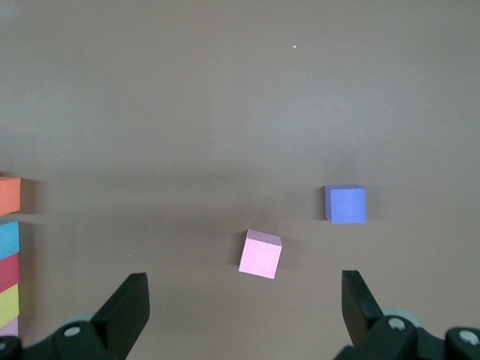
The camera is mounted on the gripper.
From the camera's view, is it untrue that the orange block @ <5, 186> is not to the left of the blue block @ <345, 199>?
yes
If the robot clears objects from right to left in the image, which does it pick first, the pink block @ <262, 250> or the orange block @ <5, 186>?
the pink block
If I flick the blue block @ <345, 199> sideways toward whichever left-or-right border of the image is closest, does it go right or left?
right
